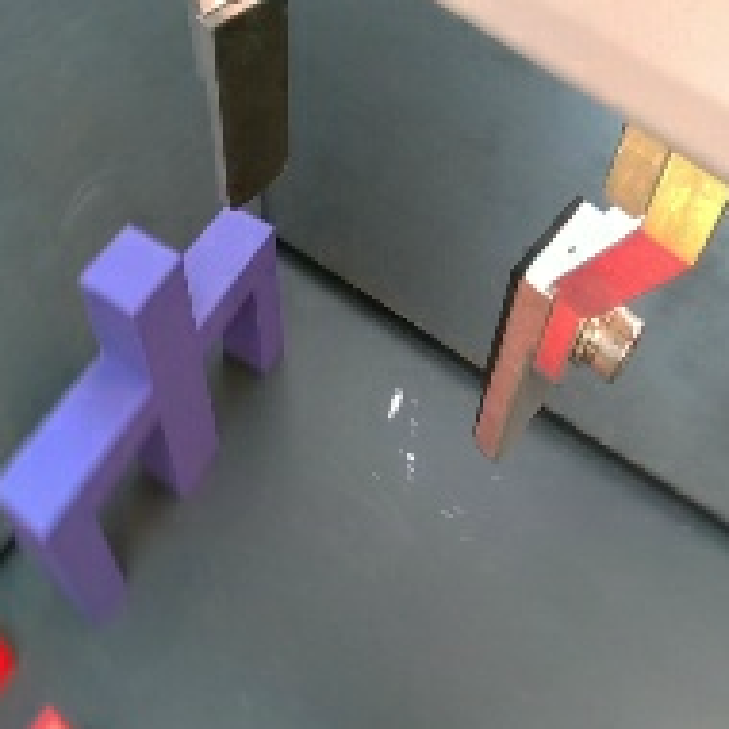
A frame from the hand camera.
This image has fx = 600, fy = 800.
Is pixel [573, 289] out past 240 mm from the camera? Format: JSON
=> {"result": false}
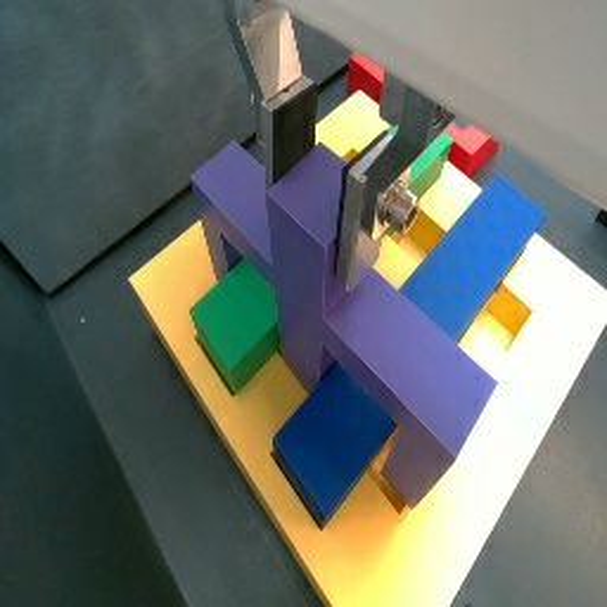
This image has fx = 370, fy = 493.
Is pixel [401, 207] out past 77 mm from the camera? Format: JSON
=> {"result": true}
